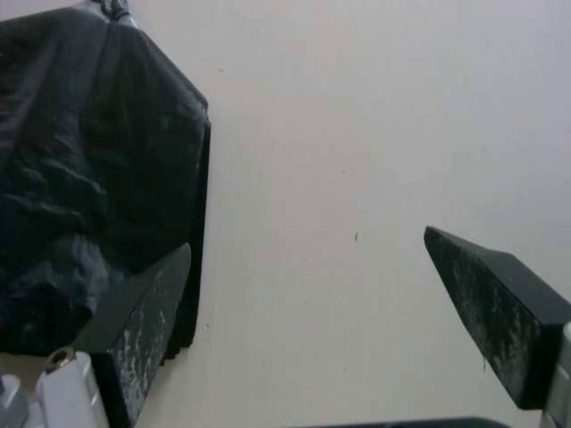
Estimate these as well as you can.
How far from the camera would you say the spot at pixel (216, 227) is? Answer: ~45.5 centimetres
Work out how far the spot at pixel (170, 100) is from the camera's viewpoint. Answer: ~39.9 centimetres
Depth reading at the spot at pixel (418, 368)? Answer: ~51.4 centimetres
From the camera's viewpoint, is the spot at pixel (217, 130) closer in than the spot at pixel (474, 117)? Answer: Yes
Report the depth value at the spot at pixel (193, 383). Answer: ~45.1 centimetres
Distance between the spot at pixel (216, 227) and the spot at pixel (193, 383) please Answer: ~18.8 centimetres
